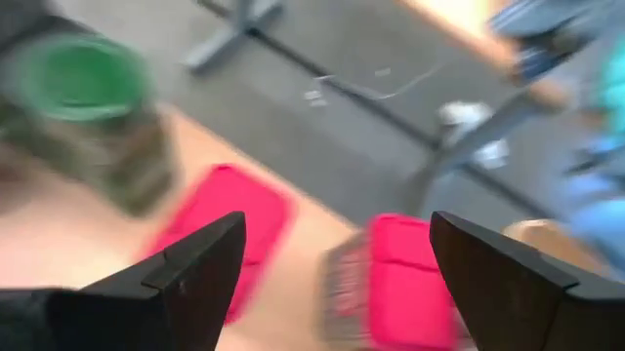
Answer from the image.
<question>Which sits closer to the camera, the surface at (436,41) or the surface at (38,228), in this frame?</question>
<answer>The surface at (38,228).</answer>
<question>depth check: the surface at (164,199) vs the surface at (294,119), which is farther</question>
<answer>The surface at (294,119).</answer>
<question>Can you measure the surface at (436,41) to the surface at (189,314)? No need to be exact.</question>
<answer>2.33 m.</answer>
